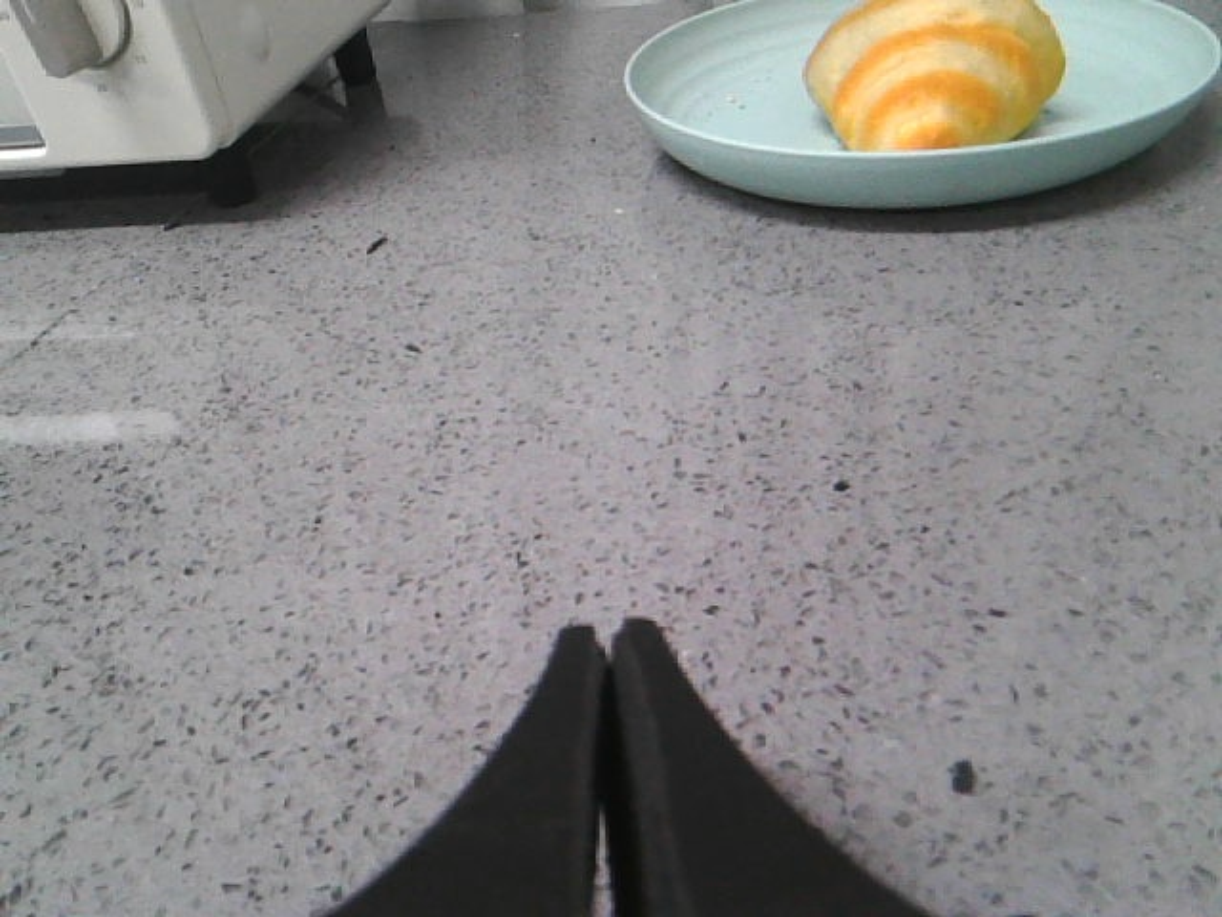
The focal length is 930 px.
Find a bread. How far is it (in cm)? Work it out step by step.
Location: (936, 65)
Endpoints: (804, 76), (1062, 76)
Apparent size = 1062 − 804 = 258 px
True size ≈ 8.5 cm
Depth = focal length × true size / apparent size = 930 × 8.5 / 258 = 30.6 cm
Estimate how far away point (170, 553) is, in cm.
20.7
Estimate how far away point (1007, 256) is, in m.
0.270
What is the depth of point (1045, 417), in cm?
21.2
